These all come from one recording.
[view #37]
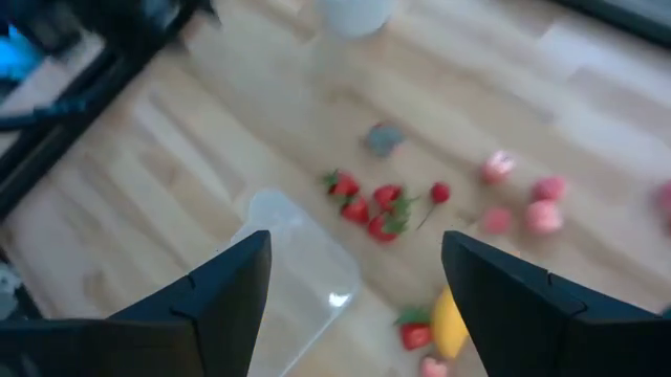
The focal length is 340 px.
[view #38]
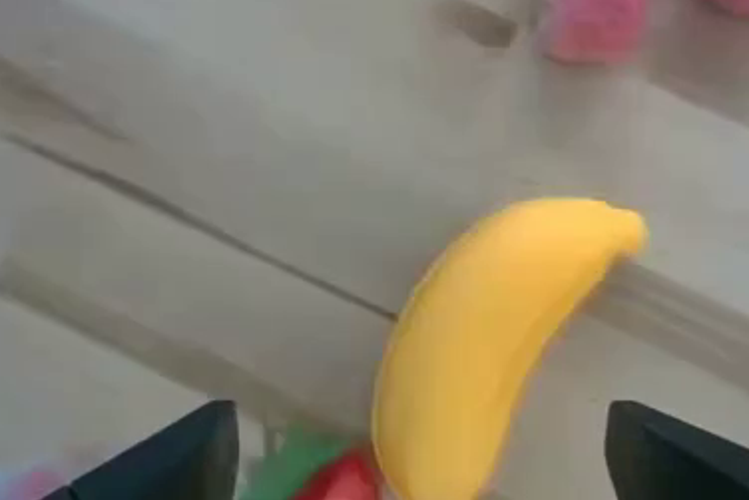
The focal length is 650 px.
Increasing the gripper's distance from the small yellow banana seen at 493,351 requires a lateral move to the left.
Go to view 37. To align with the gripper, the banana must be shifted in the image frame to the left.
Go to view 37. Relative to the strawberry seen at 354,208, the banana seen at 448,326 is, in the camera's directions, 85 millimetres to the right, 107 millimetres down and 53 millimetres back.
